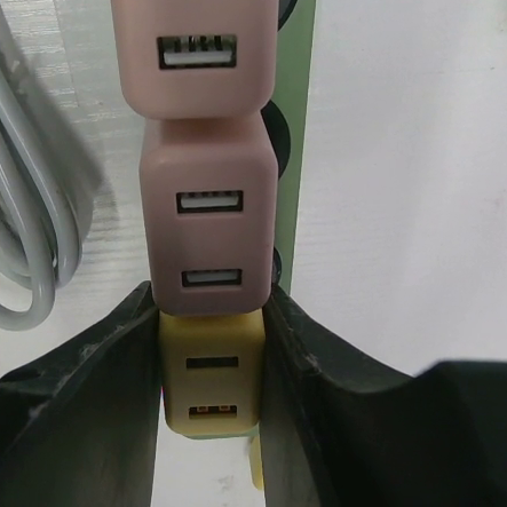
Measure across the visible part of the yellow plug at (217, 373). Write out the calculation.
True size ≈ 2.4 cm
Endpoints: (162, 375), (261, 373)
Size in pixels = √((261 − 162)² + (375 − 373)²) = 99 px
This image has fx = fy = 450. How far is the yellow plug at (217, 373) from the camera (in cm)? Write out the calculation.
Depth = focal length × true size / size in pixels = 450 × 2.4 / 99 = 10.9 cm
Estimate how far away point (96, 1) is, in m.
0.13
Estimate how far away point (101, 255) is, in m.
0.18
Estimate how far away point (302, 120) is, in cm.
12.8
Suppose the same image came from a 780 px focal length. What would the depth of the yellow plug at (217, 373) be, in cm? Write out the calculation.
Depth = focal length × true size / size in pixels = 780 × 2.4 / 99 = 18.9 cm
